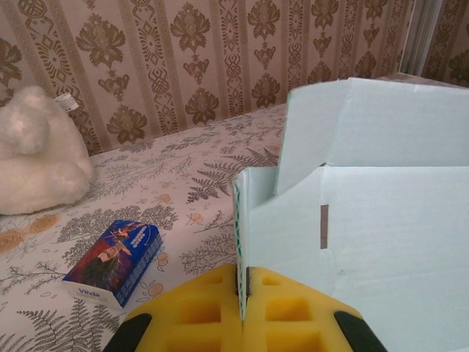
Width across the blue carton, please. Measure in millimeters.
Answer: 53 mm.
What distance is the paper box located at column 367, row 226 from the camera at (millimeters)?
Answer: 136 mm.
